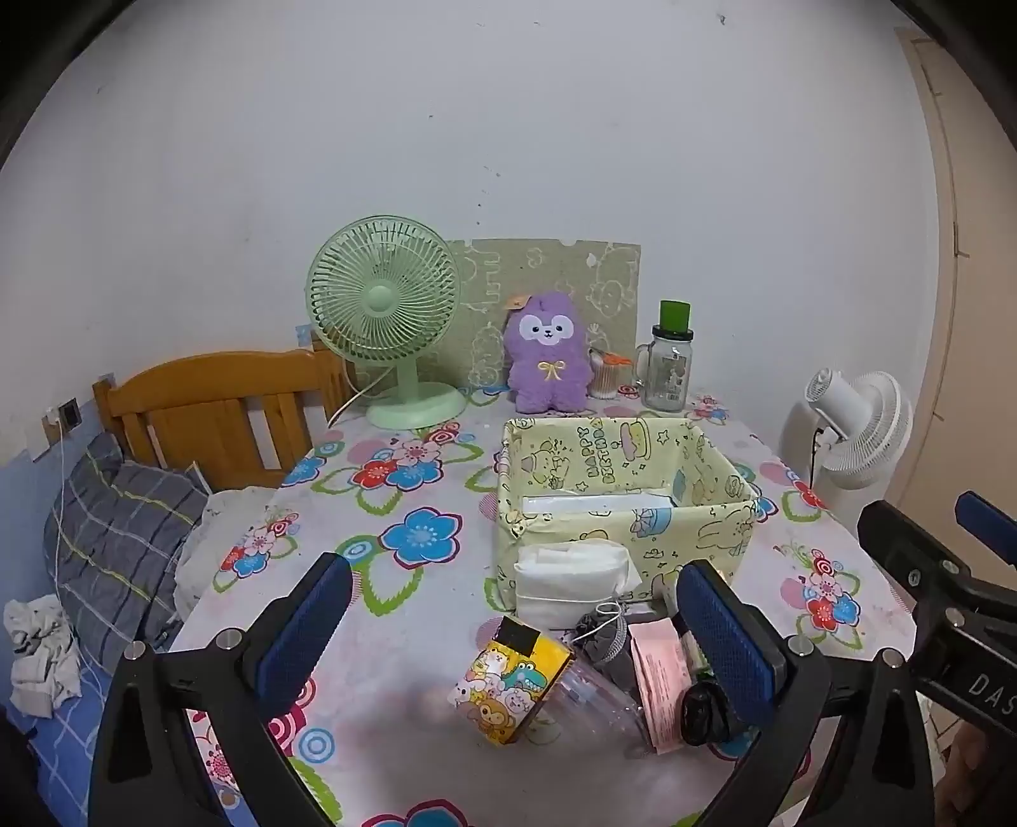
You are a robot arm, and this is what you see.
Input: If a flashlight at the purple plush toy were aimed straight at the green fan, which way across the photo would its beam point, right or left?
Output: left
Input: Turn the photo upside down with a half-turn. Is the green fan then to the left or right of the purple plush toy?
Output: right
